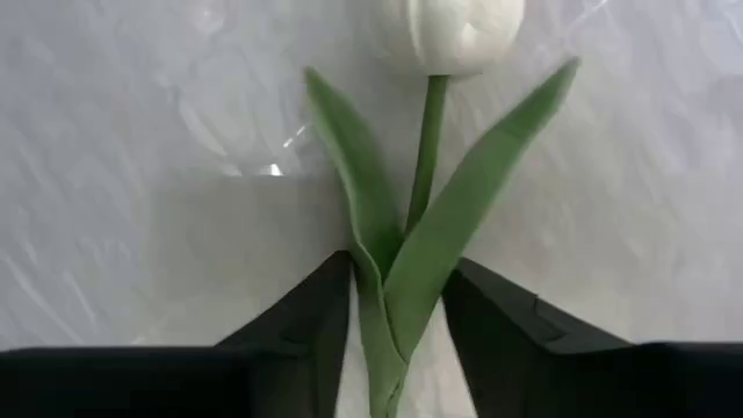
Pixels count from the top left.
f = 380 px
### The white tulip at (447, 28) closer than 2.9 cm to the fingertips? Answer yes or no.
No

